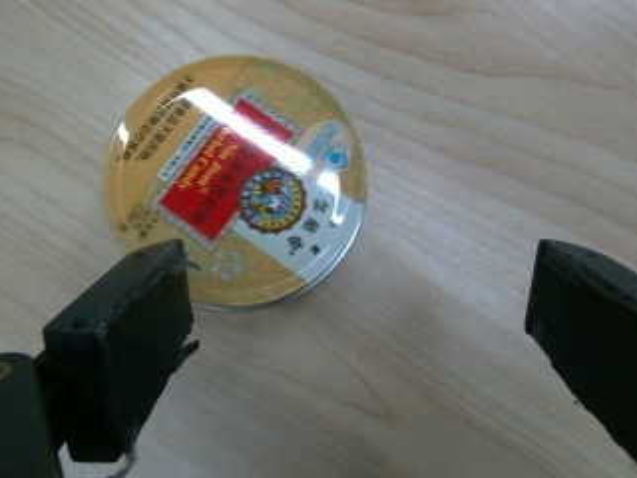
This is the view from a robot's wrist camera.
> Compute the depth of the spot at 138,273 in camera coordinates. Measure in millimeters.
Approximately 76 mm.
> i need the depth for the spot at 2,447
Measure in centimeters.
Approximately 4.8 cm.
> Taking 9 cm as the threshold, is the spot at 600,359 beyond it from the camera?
No.
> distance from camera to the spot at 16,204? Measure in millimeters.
Approximately 136 mm.
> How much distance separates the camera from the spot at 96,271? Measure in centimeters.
Approximately 13.3 cm.
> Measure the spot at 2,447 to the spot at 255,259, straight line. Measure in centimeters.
Approximately 6.8 cm.
